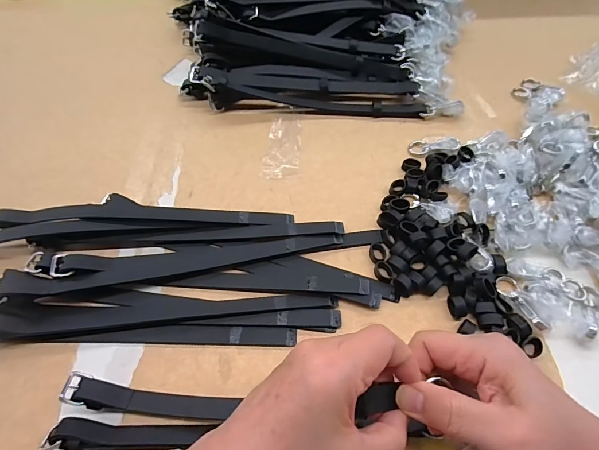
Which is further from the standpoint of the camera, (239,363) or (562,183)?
(562,183)

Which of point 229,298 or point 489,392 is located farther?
point 229,298

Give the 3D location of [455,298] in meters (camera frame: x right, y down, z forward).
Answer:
(0.138, 0.065, 0.308)

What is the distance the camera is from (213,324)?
309 millimetres

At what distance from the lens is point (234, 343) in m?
0.300

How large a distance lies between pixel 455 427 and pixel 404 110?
1.209 feet

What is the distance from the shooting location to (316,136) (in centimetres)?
43.3

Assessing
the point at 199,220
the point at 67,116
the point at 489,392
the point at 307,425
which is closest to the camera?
the point at 307,425

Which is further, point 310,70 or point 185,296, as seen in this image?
point 310,70

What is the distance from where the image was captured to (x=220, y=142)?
16.94 inches

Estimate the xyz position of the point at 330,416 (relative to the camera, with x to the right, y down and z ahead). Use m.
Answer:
(0.016, 0.098, 0.178)

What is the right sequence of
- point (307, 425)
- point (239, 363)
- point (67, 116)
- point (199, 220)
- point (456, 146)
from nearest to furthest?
point (307, 425) < point (239, 363) < point (199, 220) < point (456, 146) < point (67, 116)

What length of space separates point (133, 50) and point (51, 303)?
44.3 cm

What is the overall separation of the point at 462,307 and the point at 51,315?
36.0 centimetres

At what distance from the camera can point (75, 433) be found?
0.250 m

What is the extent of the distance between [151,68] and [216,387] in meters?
0.468

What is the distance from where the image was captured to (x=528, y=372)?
0.206 metres

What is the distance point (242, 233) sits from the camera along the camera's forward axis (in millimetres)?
358

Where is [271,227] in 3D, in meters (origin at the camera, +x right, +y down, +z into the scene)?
(-0.029, 0.003, 0.360)

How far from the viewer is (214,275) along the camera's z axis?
338 mm

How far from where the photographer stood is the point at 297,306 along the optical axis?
1.021ft

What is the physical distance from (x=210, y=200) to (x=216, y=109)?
0.145 meters

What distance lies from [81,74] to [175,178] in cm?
29.2
